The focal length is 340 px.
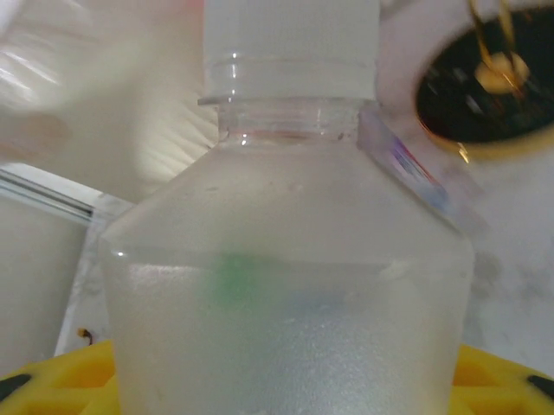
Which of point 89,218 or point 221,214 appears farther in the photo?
point 89,218

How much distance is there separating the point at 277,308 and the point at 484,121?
0.310m

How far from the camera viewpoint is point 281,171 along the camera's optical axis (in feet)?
0.231

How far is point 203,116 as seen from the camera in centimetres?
27.0

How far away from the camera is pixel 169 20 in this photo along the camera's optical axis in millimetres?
222

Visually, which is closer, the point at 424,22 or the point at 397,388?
the point at 397,388

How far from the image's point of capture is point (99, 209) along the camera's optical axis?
0.780 meters

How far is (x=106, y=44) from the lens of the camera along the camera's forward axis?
8.10 inches

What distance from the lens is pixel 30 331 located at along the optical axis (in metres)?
0.685

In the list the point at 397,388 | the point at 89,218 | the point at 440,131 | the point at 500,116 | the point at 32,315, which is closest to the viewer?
the point at 397,388

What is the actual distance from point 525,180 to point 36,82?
354 mm

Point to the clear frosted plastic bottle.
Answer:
(286, 285)

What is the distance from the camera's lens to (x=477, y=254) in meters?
0.272

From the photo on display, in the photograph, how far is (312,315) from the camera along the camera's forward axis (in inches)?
2.18

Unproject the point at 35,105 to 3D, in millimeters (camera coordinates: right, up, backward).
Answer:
(-151, 66, -212)

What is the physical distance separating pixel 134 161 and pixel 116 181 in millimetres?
36

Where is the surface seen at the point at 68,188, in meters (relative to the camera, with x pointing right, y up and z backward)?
(-0.482, 0.050, -0.784)

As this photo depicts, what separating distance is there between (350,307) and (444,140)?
29.8 centimetres
